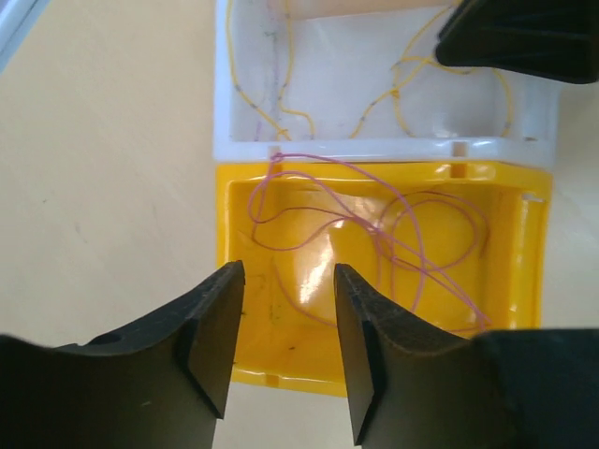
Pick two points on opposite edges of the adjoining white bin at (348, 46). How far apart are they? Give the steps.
Physical size: about 18.2 cm
Edge pixels: (216, 78), (560, 86)
Size in the image = sqrt((560 - 216)^2 + (86 - 78)^2) = 344 px
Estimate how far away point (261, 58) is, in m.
0.23
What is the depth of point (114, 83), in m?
0.30
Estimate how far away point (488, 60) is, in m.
0.18
